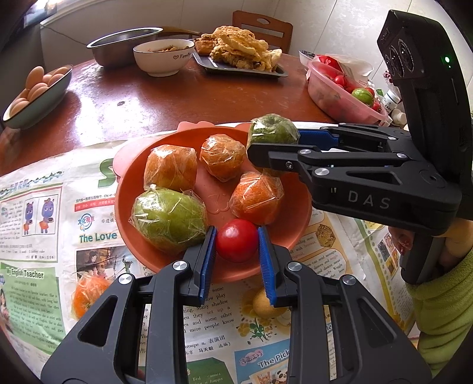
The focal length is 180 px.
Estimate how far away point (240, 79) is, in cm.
30.7
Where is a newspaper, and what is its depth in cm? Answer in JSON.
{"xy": [79, 193], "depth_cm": 12.4}
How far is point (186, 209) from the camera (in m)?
0.105
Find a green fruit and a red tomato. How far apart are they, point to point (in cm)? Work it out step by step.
Green fruit: pixel (363, 95), depth ≈ 25.1 cm
Red tomato: pixel (237, 242), depth ≈ 10.7 cm
Offset across the image ≈ 32.2 cm
Depth offset = 25.1 - 10.7 = 14.4 cm
Distance = √(offset across the image² + depth offset²) = √(32.2² + 14.4²) = 35.3 cm
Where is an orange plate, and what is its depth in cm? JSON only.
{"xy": [289, 226], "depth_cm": 13.9}
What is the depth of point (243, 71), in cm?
29.2
